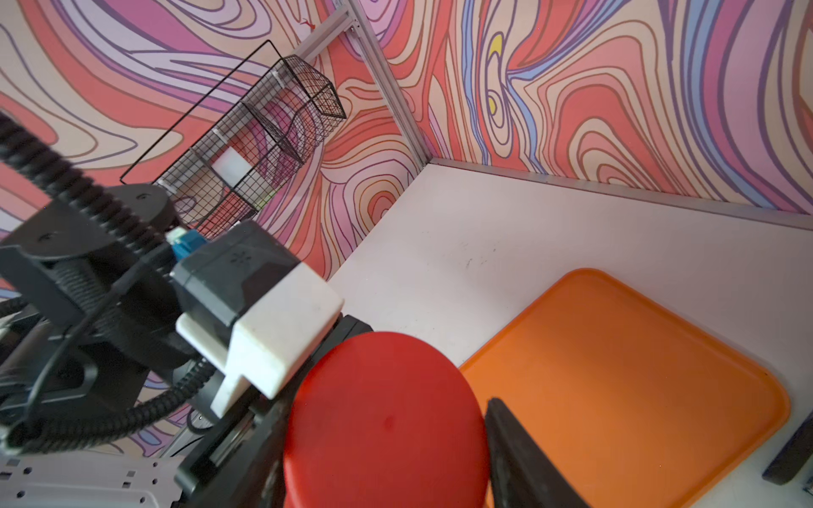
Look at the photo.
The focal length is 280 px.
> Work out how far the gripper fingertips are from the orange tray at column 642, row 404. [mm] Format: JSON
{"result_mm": 367}
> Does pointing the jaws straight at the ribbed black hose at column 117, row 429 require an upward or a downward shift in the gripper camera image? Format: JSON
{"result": "down"}
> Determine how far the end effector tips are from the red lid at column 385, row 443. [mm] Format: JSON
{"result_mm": 15}
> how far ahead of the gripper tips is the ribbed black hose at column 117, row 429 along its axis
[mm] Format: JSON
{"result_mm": 13}
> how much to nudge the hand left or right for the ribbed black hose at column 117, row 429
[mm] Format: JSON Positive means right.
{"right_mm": -118}
